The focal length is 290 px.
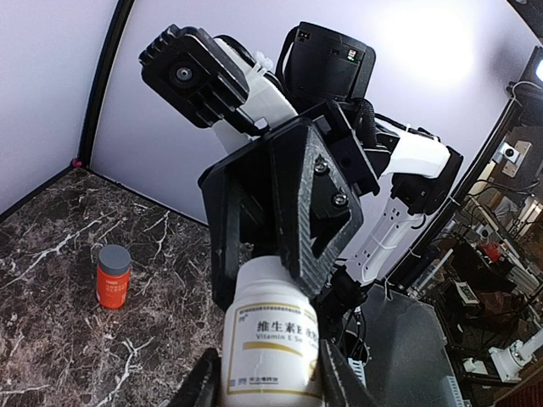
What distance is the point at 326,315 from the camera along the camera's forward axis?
63.4 centimetres

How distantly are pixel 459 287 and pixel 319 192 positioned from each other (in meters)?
3.354

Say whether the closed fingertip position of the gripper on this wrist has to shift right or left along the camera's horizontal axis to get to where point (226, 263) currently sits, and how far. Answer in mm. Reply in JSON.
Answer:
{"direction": "left", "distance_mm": 19}

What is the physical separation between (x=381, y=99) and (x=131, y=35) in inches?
25.19

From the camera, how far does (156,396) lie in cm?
34.6

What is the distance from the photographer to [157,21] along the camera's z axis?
57.8cm

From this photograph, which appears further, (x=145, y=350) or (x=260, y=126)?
(x=145, y=350)

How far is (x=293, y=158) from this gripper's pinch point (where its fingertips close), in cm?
8.4

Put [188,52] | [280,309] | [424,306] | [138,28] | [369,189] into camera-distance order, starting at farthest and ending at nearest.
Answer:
1. [424,306]
2. [138,28]
3. [369,189]
4. [188,52]
5. [280,309]

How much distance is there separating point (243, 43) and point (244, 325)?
25.68 inches

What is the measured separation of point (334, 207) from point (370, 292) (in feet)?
2.552

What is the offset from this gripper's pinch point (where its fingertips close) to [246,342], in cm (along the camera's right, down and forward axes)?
(-0.8, -1.3, -1.2)

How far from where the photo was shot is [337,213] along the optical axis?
14.7 cm

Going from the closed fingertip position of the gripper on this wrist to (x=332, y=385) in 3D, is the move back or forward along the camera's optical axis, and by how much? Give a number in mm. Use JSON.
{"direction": "back", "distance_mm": 24}

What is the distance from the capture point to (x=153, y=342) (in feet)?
1.383

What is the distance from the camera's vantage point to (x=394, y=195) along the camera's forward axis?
0.493 meters

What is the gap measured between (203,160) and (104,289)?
1.411 ft

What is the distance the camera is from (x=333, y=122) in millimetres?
155

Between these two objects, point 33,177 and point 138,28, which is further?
point 138,28

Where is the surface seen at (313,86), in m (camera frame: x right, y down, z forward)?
(0.037, -0.089, 0.206)

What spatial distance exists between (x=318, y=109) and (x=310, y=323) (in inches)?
4.45

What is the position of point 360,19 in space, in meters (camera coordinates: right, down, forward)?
(0.215, -0.417, 0.542)

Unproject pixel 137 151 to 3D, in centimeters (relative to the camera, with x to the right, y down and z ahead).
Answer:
(-34.9, -14.7, 74.1)

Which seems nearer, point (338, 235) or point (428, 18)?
point (338, 235)

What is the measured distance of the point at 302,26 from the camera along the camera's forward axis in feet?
0.633

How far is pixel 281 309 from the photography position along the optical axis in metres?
0.089

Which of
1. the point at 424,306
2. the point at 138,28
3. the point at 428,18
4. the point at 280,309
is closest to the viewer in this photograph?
the point at 280,309
